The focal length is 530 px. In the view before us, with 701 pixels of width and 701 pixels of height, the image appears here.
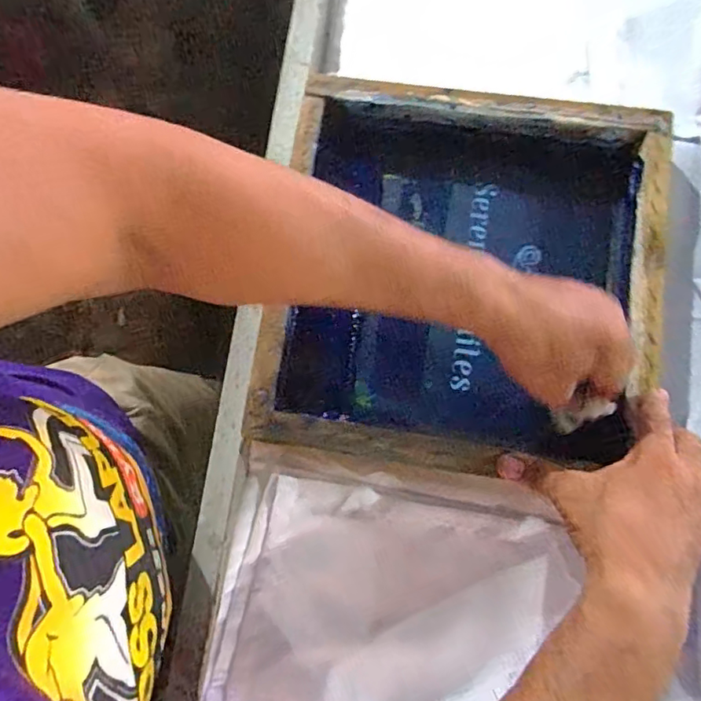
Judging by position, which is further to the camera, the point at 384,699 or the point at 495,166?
the point at 495,166

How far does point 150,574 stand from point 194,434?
0.367m

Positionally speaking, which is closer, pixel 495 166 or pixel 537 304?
pixel 537 304

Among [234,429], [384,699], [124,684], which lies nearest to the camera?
[124,684]

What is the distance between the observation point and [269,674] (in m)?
0.423

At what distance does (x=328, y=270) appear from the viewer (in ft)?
1.045

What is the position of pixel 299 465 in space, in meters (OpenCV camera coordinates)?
(-0.044, 0.099, 0.458)

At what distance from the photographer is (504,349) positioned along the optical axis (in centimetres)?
36.4

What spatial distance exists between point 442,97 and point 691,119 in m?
0.236

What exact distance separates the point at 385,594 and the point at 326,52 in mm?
511

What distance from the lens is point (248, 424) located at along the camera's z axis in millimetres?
428

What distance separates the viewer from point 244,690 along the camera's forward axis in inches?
16.51

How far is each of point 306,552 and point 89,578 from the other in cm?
19.6

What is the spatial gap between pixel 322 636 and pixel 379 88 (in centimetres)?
47.2

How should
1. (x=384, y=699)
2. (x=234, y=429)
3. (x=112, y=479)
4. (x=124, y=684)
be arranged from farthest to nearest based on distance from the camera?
(x=234, y=429), (x=384, y=699), (x=112, y=479), (x=124, y=684)

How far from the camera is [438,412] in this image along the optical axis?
0.468 meters

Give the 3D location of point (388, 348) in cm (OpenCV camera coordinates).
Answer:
(3.4, -0.2, 47.8)

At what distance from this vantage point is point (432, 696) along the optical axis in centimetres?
42.0

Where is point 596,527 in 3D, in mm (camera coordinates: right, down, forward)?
(152, 109, 330)

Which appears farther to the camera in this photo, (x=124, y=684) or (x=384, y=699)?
(x=384, y=699)

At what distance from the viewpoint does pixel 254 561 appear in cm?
44.7

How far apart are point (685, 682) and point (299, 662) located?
28.1 cm

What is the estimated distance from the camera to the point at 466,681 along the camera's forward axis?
0.421m
